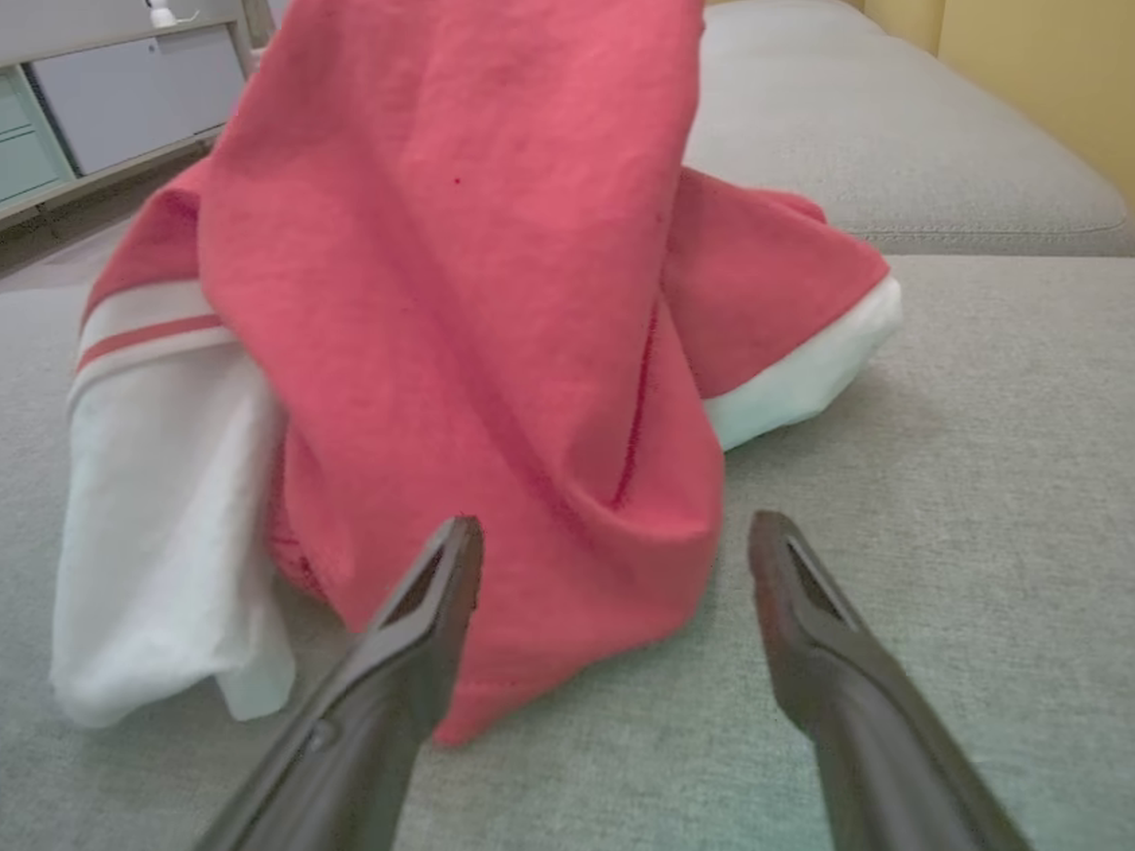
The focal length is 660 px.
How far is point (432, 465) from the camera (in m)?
0.145
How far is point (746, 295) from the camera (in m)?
0.180
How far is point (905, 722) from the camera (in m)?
0.067
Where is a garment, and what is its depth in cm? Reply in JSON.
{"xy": [470, 295], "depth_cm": 14.0}
